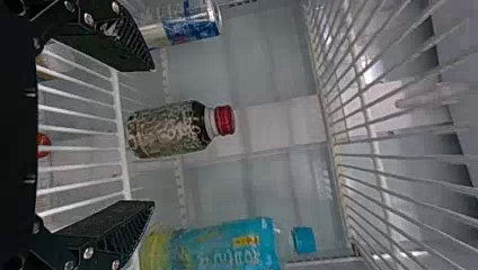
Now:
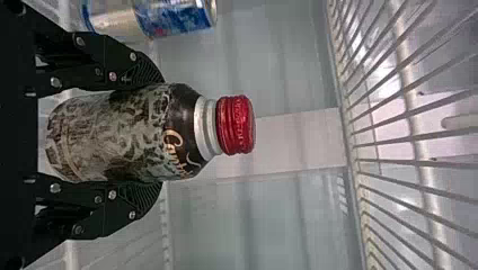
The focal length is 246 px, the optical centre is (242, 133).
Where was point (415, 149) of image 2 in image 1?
[364, 115]
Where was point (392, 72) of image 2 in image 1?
[350, 66]
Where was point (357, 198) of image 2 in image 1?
[335, 164]
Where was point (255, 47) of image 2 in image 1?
[249, 48]
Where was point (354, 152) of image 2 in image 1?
[331, 128]
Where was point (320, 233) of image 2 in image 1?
[307, 195]
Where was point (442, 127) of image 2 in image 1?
[396, 107]
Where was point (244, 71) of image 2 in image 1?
[240, 67]
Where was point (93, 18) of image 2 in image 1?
hidden
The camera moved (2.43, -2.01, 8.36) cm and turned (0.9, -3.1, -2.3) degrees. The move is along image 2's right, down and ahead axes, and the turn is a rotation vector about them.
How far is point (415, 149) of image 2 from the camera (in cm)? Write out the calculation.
Same point in image 1: (364, 115)
Lens distortion: small
Corrected for the turn = (364, 115) rotated by (-0.9, 3.1, 2.3) degrees = (382, 124)
Disparity in x = 382 - 415 = -33 px
Pixels from centre = 382 - 242 = 140 px
Depth = (focal length * move right - pixels from centre * move ahead) / disparity = (246 * 2.43 - 140 * 8.36) / (-33) = (597.78 - 1170.4) / (-33) = -572.62 / (-33) = 17.4 cm
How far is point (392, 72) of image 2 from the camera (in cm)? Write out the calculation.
Same point in image 1: (350, 66)
Lens distortion: small
Corrected for the turn = (350, 66) rotated by (-0.9, 3.1, 2.3) degrees = (368, 73)
Disparity in x = 368 - 392 = -24 px
Pixels from centre = 368 - 242 = 126 px
Depth = (focal length * move right - pixels from centre * move ahead) / disparity = (246 * 2.43 - 126 * 8.36) / (-24) = (597.78 - 1053.36) / (-24) = -455.58 / (-24) = 19.0 cm
